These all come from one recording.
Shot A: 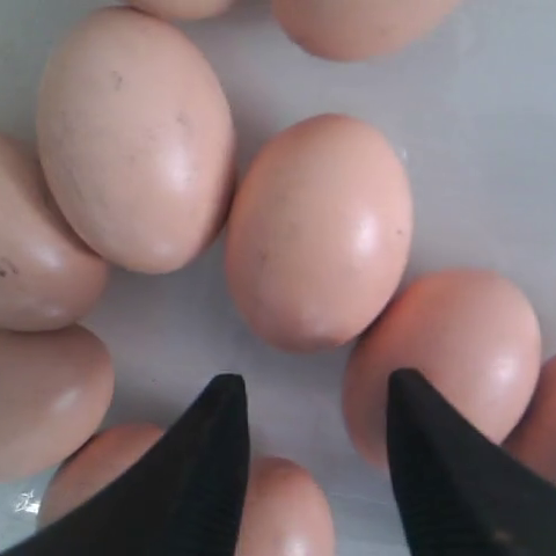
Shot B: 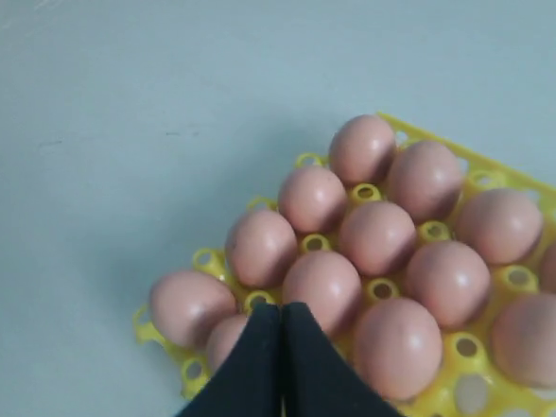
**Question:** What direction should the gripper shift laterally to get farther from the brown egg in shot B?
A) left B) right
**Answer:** A)

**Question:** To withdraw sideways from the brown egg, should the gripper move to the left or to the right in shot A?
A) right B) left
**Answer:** A)

